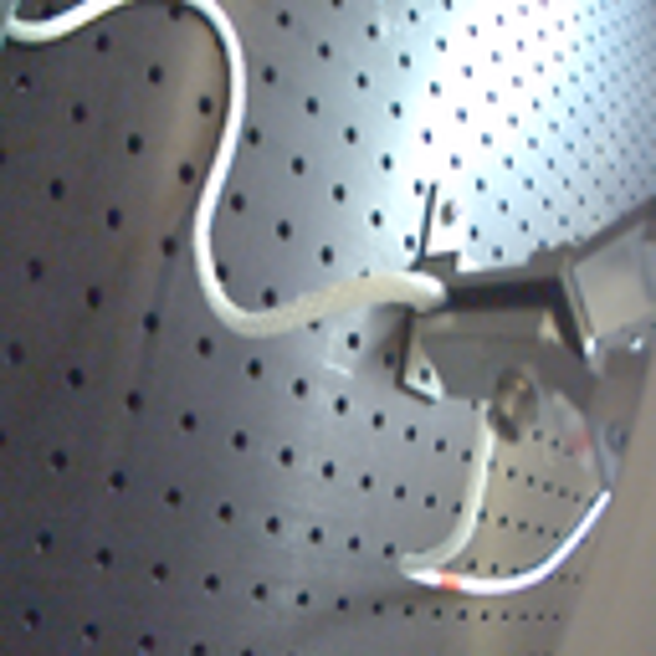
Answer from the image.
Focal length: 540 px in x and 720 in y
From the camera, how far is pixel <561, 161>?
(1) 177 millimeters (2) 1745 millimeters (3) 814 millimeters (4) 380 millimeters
4
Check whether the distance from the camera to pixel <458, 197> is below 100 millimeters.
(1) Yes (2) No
2
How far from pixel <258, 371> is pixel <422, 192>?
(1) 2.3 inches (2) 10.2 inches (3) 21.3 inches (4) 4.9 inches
4
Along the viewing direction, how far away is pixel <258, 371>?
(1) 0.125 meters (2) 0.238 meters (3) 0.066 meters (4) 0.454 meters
2
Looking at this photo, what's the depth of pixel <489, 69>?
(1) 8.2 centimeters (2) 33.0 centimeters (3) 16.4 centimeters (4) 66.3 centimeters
2
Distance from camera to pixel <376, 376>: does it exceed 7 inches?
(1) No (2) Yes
2
